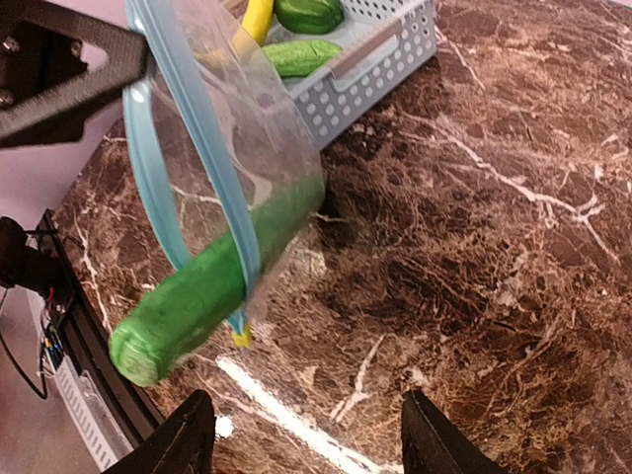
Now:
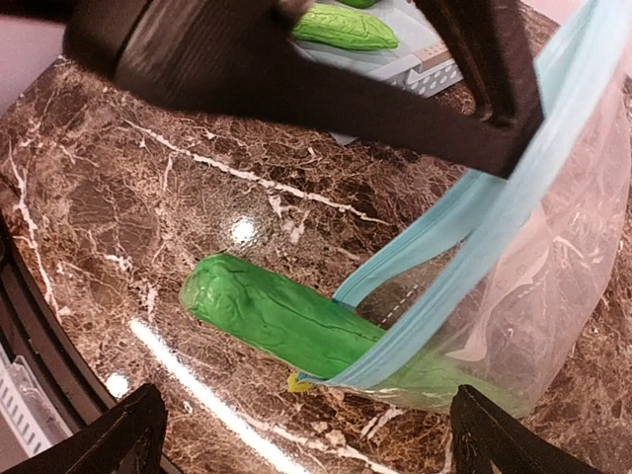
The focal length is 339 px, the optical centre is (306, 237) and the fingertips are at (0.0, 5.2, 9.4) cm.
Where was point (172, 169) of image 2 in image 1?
[184, 211]
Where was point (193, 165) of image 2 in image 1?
[199, 205]
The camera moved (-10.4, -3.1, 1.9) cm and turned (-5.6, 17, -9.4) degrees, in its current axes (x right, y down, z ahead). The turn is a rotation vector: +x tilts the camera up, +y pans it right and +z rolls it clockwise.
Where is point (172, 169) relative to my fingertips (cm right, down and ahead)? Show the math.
In image 1: (184, 211)
Lens distortion: small
Without the rotation = (184, 211) rotated by (5.6, -17, 9.4) degrees = (60, 137)
Shift in x = 60 - 172 = -112 px
Pixels from centre = 60 - 306 = -246 px
Depth = (focal length × move right - pixels from centre × move ahead) / shift = (339 × (-10.4) - (-246) × 1.9) / (-112) = (-3525.6 - (-467.4)) / (-112) = -3058.2 / (-112) = 27.3 cm
Right of the camera ≈ -11.6 cm
Down from the camera ≈ -5.9 cm
Offset = (right, down, depth) - fingertips = (-11.6, -5.9, 27.3) - (0.0, 5.2, 9.4) = (-11.6, -11.1, 17.9) cm
Between the fingers? no
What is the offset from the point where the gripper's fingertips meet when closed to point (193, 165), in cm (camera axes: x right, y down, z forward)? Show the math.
In image 1: (199, 205)
Lens distortion: small
Without the rotation = (199, 205) rotated by (5.6, -17, 9.4) degrees = (81, 134)
Shift in x = 81 - 193 = -112 px
Pixels from centre = 81 - 306 = -225 px
Depth = (focal length × move right - pixels from centre × move ahead) / shift = (339 × (-10.4) - (-225) × 1.9) / (-112) = (-3525.6 - (-427.5)) / (-112) = -3098.1 / (-112) = 27.7 cm
Right of the camera ≈ -9.8 cm
Down from the camera ≈ -6.2 cm
Offset = (right, down, depth) - fingertips = (-9.8, -6.2, 27.7) - (0.0, 5.2, 9.4) = (-9.8, -11.4, 18.3) cm
Between the fingers? no
